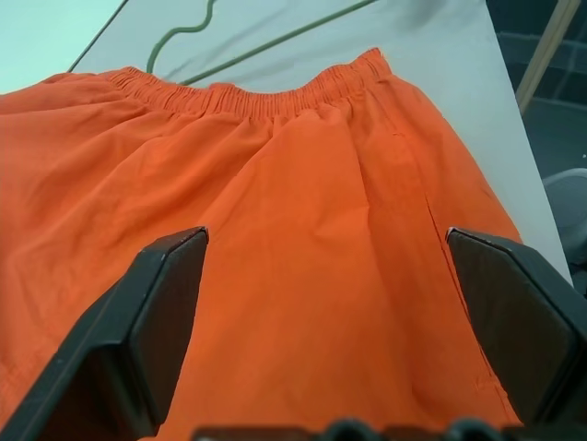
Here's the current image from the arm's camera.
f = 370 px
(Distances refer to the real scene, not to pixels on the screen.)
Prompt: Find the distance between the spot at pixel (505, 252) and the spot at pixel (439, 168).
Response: about 12 centimeters

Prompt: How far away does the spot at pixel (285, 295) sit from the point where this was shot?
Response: about 17 centimeters

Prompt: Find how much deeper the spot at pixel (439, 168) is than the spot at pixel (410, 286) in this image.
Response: about 3 centimeters

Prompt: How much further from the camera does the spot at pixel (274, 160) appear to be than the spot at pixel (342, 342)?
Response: about 6 centimeters

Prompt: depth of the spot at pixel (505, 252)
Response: about 8 centimeters

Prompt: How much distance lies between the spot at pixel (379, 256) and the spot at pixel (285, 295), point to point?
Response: about 5 centimeters

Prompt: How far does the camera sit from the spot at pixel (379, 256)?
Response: about 18 centimeters

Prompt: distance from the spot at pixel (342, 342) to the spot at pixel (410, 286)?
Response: about 4 centimeters

